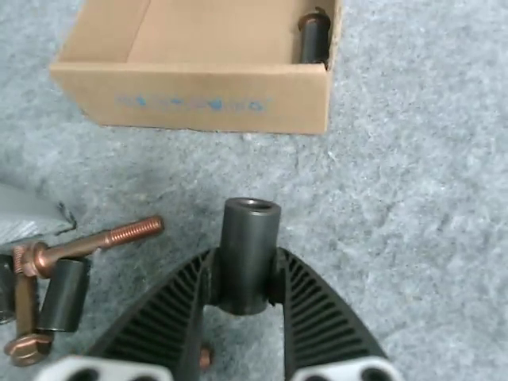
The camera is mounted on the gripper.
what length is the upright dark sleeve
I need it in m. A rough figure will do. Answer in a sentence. The length of the upright dark sleeve is about 0.04 metres.
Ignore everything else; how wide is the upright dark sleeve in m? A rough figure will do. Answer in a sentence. Edge to edge, the upright dark sleeve spans 0.02 metres.
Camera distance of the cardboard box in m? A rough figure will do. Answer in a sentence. The distance between the lens and the cardboard box is 0.19 metres.
